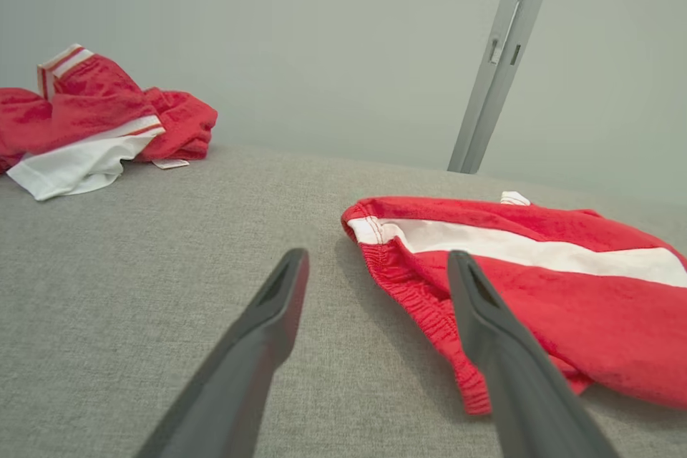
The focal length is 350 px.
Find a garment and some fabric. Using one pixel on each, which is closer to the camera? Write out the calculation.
Garment: at (53, 136), depth ~ 27.6 cm
Fabric: at (79, 295), depth ~ 20.8 cm
Compare the depths: 20.8 < 27.6
Answer: fabric
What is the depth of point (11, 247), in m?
0.23
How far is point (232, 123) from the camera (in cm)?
69.1
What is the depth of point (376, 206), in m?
0.24
